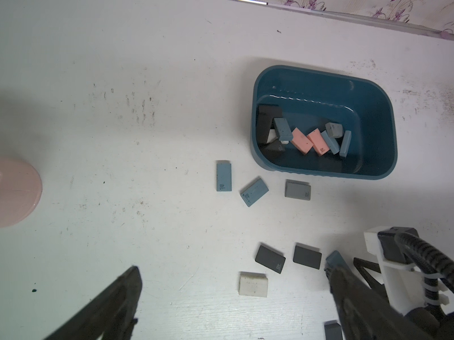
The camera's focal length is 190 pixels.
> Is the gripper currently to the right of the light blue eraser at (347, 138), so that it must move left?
No.
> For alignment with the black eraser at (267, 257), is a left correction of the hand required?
No.
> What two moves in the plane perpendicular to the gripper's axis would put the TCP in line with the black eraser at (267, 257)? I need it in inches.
Aligning the claw with the black eraser at (267, 257) in the end effector's frame takes 1.9 in to the right and 6.8 in down.
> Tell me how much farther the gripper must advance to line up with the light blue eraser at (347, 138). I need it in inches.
10.7 in or so.
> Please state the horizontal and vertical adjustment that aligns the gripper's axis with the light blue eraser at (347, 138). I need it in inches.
It's 7.9 in to the right and 1.0 in down in the gripper's frame.
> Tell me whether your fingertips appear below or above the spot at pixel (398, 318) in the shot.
In the shot, the fingertips are above the spot at pixel (398, 318).
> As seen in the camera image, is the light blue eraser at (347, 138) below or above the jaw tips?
The light blue eraser at (347, 138) appears above the jaw tips in the camera image.
